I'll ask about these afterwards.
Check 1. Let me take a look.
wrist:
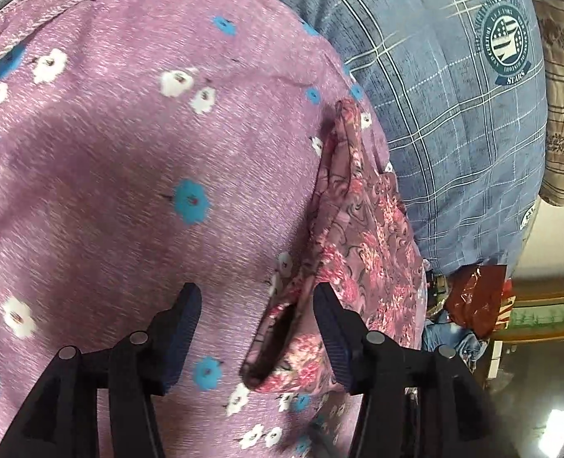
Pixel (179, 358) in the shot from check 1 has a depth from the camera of seventy-nine millimetres.
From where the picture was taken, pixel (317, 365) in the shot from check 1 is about one hundred fifty-one millimetres away.
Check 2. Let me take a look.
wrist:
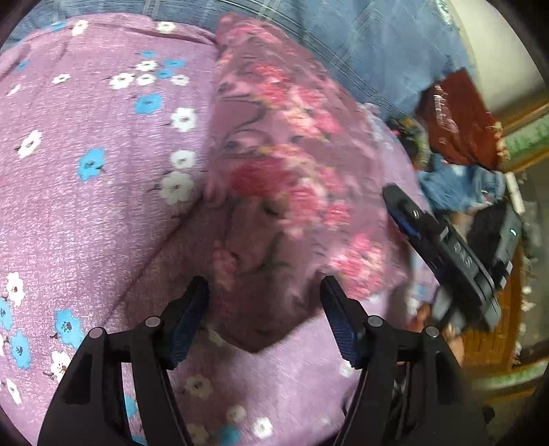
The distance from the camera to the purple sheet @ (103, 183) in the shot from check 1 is one hundred five millimetres.
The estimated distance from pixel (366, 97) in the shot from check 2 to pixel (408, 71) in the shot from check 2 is one hundred forty millimetres.
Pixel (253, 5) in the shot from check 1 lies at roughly two hundred four millimetres from the camera.
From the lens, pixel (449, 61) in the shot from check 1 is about two hundred sixty-two millimetres away.
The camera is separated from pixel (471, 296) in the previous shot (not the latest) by six hundred thirty-two millimetres.
